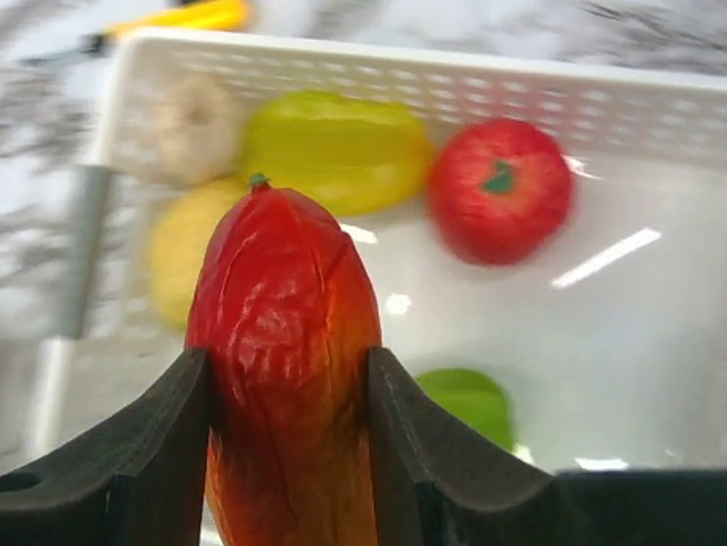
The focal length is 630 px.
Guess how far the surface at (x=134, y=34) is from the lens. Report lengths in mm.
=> Roughly 271 millimeters.
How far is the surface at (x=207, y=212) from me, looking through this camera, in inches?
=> I'd say 11 inches.
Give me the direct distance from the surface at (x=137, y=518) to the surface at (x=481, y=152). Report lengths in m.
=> Just about 0.21 meters.
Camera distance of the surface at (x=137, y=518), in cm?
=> Somewhere near 7 centimeters.
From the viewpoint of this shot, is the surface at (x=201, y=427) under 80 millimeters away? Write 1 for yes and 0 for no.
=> 0
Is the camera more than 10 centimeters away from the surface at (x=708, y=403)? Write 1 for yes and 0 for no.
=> 1
